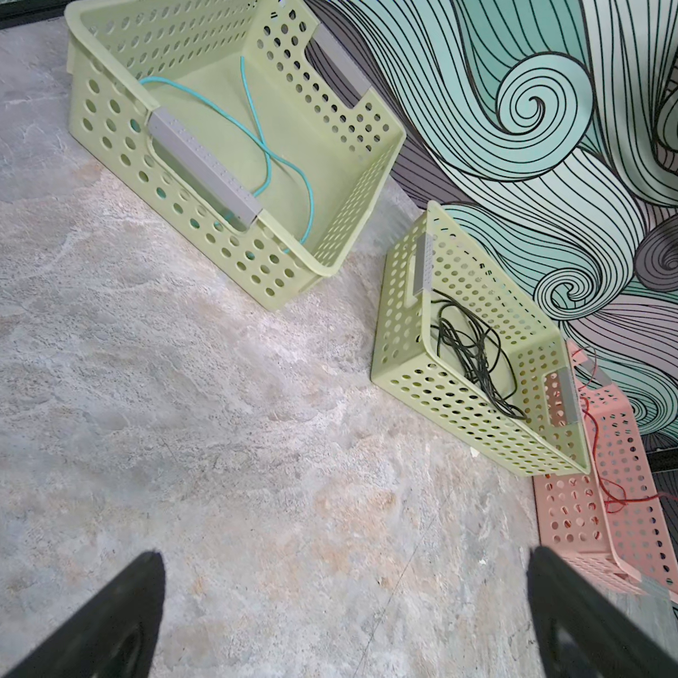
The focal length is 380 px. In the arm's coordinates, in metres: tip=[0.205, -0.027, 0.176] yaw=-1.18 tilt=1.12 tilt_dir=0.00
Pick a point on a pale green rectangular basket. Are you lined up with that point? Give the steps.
Pale green rectangular basket: at (184, 40)
Going straight down, the gripper lands at: (153, 571)
Error right in the image ≈ -0.072 m (measured parallel to the ground, though from here the point appears right of the landing spot)
Error up in the image ≈ 0.378 m
Image right, in the arm's axes = (cos(yaw), sin(yaw)) = (cos(-1.18), sin(-1.18)) = (0.381, -0.925)
Image up, in the arm's axes = (-sin(yaw), cos(yaw)) = (0.925, 0.381)
Move = error right × image right + error up × image up = -0.072 × (0.381, -0.925) + 0.378 × (0.925, 0.381) = (0.322, 0.211) m
Target = tip + move = (0.205, -0.027) + (0.322, 0.211) = (0.527, 0.184) m
Length of the move = √(0.322² + 0.211²) = 0.385 m
Lined up (within 0.02 m)? 0.385 ≥ 0.02, so no
